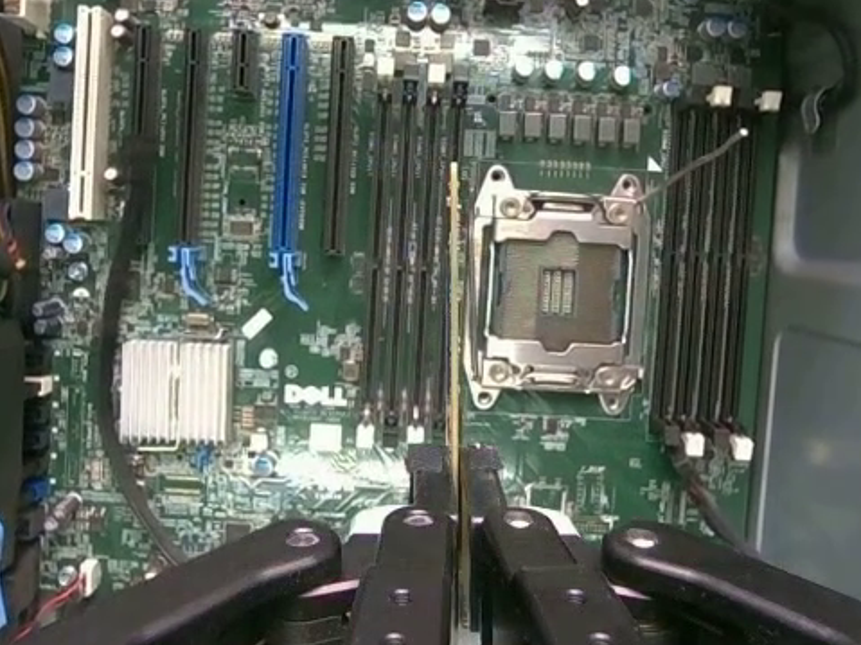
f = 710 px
Should a rope on the silver heatsink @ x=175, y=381 be pulled leftwards to centre it in the frame?
a: no
b: yes
Answer: a: no
If the wrist camera were aimed at the silver heatsink, which way should it pan to aim at the processor socket, right or left?
a: left
b: right
Answer: b: right
